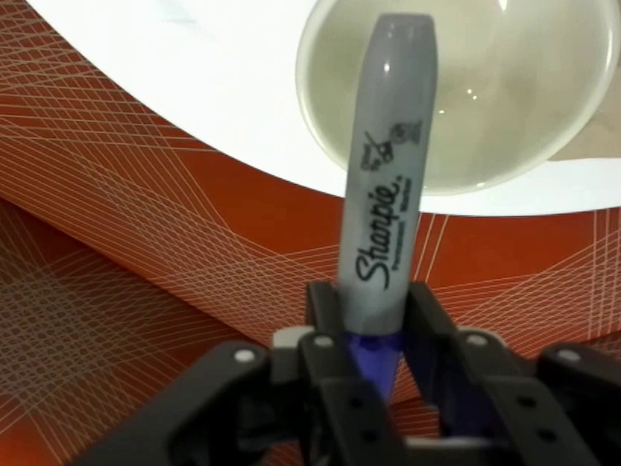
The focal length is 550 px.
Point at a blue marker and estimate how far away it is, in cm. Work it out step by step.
Position in the image: (388, 174)
Opposite edges: (345, 199), (418, 208)
Apparent size = √((418 − 345)² + (208 − 199)²) = 74 px
Physical size ≈ 2.0 cm
Distance from the camera = focal length × physical size ÷ apparent size = 550 × 2.0 ÷ 74 = 14.9 cm
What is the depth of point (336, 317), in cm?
14.2
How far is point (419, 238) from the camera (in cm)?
74.4
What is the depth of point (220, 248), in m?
0.78
